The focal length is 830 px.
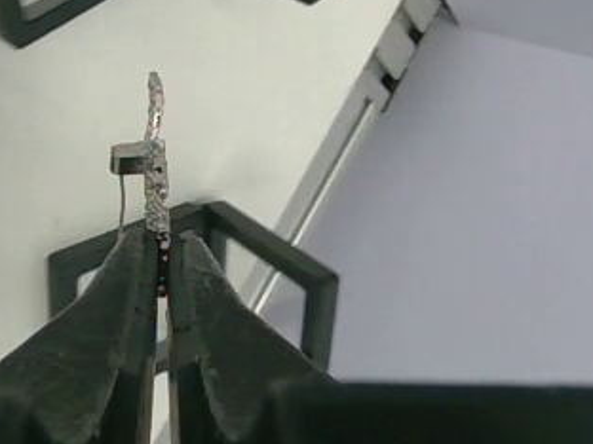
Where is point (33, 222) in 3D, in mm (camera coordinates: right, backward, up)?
(-90, -273, -1)

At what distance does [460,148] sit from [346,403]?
417mm

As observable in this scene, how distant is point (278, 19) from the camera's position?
33.1 cm

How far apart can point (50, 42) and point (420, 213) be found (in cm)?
23.9

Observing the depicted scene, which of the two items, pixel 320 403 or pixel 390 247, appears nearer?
pixel 320 403

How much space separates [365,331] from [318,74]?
0.449ft

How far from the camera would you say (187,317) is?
9.7 cm

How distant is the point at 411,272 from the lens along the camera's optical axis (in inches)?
16.88

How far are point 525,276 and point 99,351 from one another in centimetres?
34.3

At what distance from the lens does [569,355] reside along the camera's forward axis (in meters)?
0.384

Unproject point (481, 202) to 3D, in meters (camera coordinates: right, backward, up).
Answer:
(0.089, -0.425, 0.011)

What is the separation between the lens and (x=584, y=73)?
42.7 cm

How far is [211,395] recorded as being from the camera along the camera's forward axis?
0.073 metres

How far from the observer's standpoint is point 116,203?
0.300 m

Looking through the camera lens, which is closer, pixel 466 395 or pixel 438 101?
pixel 466 395

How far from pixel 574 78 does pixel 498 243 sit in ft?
0.304

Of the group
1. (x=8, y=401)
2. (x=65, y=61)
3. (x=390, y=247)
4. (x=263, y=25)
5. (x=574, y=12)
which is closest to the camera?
(x=8, y=401)

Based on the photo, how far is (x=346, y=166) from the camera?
44.3cm

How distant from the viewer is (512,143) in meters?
0.430

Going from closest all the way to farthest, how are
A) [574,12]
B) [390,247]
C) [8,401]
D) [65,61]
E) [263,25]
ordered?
[8,401], [65,61], [263,25], [574,12], [390,247]

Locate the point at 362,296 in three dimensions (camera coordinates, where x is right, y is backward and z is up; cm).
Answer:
(3.2, -43.6, -3.7)

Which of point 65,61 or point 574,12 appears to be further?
point 574,12

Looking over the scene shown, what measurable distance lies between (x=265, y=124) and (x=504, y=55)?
0.165 meters
